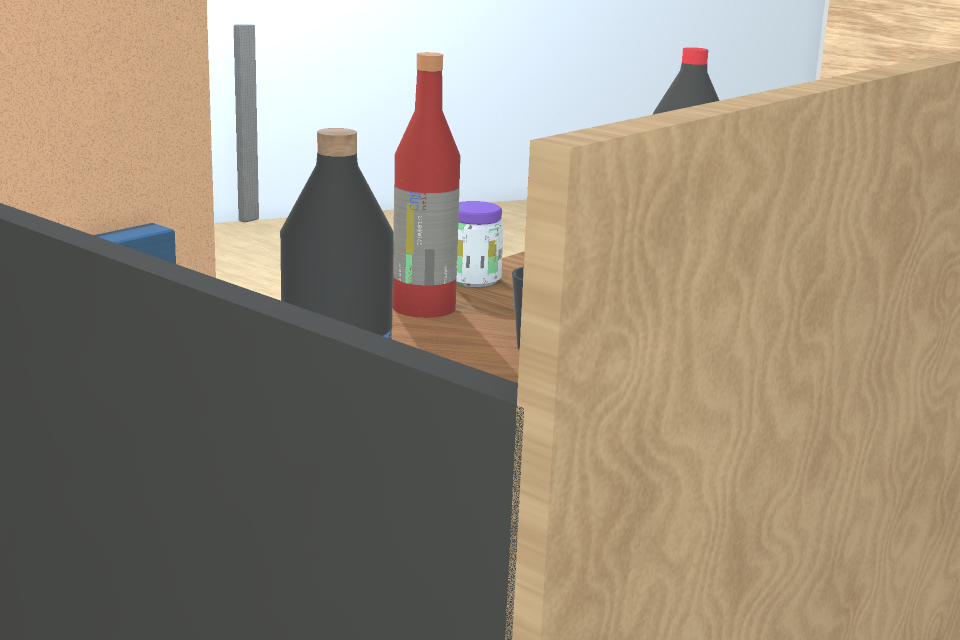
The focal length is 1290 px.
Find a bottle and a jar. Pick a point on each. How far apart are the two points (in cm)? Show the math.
Bottle: at (426, 203), depth ≈ 146.8 cm
Jar: at (479, 244), depth ≈ 161.7 cm
Difference in the image plane ≈ 7.1 cm
Depth difference = 161.7 - 146.8 = 14.9 cm
Distance = √(difference in the image plane² + depth difference²) = √(7.1² + 14.9²) = 16.5 cm
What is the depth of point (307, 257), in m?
0.971
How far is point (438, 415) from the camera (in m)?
0.585
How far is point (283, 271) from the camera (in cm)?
99.6
